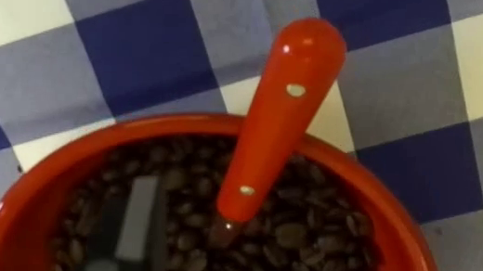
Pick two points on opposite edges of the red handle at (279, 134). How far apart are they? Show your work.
Real size ≈ 1.6 cm
Opposite edges: (245, 118), (298, 143)
Size in the image = √((298 − 245)² + (143 − 118)²) = 59 px
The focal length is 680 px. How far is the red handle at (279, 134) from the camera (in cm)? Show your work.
Distance = focal length × real size ÷ size in the image = 680 × 1.6 ÷ 59 = 18.4 cm
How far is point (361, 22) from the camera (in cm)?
25.2
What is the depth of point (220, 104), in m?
0.27
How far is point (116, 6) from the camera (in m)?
0.25
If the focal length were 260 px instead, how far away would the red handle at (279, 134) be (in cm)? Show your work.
Distance = focal length × real size ÷ size in the image = 260 × 1.6 ÷ 59 = 7.1 cm
